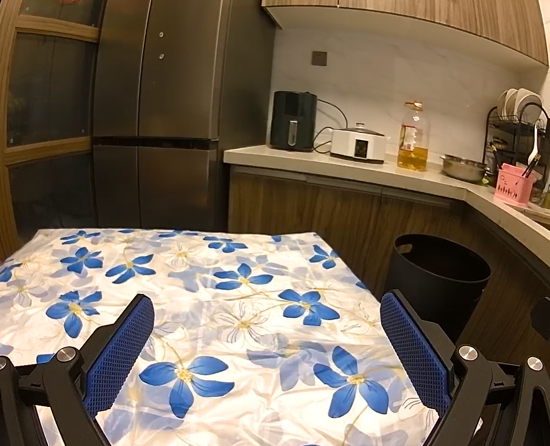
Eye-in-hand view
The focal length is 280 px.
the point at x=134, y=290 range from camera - 15.7 inches.
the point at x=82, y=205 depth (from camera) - 49.1 inches.
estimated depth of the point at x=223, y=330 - 14.0 inches.
